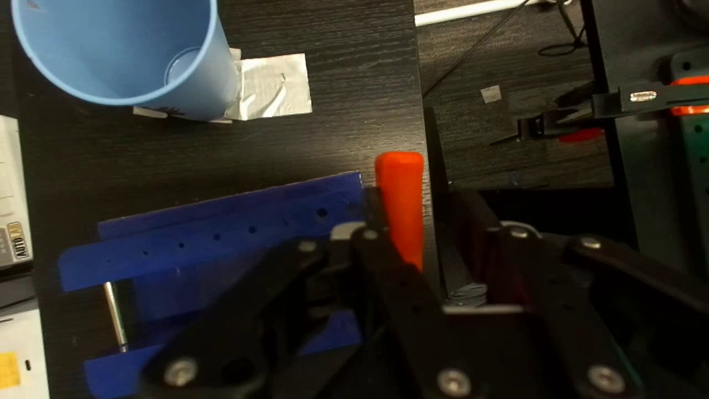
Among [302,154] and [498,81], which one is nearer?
[302,154]

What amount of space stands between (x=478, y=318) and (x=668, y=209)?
1.086 ft

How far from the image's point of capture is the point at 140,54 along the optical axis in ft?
0.87

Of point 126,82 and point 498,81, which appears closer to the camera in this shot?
point 126,82

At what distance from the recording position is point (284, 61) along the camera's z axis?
320 mm

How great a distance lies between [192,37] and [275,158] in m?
0.10

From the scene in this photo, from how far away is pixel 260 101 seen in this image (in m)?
0.32

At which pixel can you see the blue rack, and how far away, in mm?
[199,244], 231 mm

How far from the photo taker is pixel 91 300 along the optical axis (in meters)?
0.30

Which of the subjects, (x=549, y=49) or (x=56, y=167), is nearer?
(x=56, y=167)

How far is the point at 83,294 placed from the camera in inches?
11.97

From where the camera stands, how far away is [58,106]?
311mm

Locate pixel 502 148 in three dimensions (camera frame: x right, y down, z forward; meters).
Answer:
(0.453, -0.160, 1.254)

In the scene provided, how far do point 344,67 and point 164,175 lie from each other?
0.16 m

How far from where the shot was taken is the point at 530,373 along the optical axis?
0.251 ft

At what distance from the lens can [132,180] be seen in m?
0.31

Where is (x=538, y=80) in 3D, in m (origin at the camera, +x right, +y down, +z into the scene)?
(0.570, -0.373, 1.264)

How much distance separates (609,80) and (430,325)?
1.097ft
